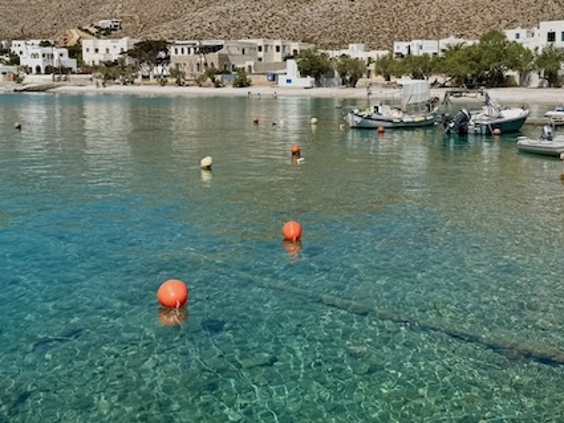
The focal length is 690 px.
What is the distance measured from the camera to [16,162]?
101 ft

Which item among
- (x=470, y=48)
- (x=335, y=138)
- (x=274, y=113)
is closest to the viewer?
(x=335, y=138)

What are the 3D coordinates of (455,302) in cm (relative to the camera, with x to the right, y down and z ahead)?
(294, 153, 1169)

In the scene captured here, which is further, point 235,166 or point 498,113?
point 498,113

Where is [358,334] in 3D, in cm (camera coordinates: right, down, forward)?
(116, 184, 1048)

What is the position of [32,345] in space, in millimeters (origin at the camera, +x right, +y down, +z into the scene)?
(-3600, 1917, 10284)

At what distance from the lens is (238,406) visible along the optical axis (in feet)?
28.0

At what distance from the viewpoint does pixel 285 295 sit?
12314 millimetres

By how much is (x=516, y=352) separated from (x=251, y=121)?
145 feet

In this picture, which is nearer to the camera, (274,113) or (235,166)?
(235,166)

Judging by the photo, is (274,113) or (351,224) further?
(274,113)

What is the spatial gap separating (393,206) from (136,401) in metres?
12.9

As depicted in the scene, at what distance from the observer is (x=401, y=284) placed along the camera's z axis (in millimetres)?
12740

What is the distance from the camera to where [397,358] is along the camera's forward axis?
380 inches

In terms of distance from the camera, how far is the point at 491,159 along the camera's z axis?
30.2m

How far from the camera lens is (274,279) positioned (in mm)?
13239

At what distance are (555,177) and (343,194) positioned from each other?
849 cm

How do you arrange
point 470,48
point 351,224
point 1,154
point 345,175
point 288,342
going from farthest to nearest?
point 470,48 → point 1,154 → point 345,175 → point 351,224 → point 288,342

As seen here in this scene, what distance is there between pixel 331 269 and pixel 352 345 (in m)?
3.73

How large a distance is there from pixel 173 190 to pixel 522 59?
6290cm

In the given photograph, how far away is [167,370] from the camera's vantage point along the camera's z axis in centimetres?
945

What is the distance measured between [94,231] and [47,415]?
31.1 feet

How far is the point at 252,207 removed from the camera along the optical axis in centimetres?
2026
